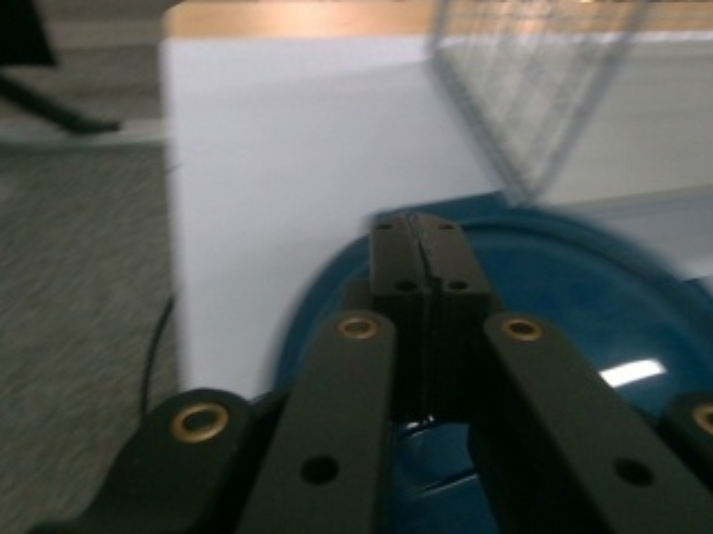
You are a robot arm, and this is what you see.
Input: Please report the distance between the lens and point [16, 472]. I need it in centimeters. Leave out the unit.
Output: 73.1
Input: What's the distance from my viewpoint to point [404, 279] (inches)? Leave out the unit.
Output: 3.5
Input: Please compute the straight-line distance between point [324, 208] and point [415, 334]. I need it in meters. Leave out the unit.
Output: 0.164
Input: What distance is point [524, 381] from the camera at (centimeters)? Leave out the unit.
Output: 6.4
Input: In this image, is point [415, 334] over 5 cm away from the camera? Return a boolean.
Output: True
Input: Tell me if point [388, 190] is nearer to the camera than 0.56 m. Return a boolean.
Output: True
